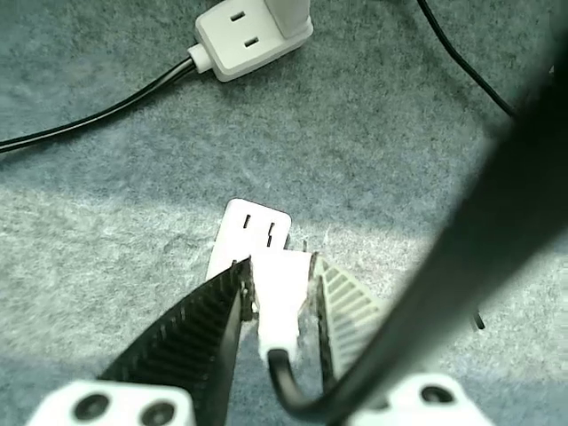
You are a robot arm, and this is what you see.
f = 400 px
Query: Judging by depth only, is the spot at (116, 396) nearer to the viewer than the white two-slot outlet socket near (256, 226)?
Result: yes
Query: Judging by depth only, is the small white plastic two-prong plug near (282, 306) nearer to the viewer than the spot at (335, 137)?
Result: yes
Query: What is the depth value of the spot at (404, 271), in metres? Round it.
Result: 0.23 metres
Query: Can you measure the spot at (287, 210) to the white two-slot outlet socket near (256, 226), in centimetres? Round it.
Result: 2 centimetres
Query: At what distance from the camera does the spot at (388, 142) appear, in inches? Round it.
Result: 9 inches
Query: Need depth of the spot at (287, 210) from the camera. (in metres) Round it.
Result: 0.21 metres
